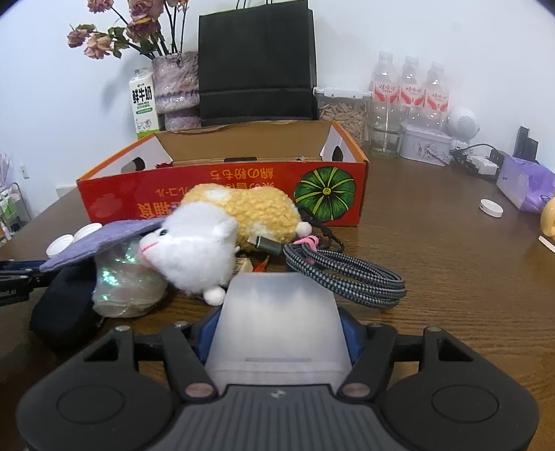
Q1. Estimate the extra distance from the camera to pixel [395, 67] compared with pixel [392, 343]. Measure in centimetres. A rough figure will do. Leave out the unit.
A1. 41

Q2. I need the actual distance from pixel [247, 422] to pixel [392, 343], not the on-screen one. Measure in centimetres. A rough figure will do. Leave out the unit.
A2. 5

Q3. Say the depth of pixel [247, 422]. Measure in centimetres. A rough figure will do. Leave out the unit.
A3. 4

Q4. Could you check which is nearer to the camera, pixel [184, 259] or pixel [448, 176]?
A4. pixel [184, 259]

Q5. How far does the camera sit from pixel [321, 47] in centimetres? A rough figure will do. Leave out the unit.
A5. 52

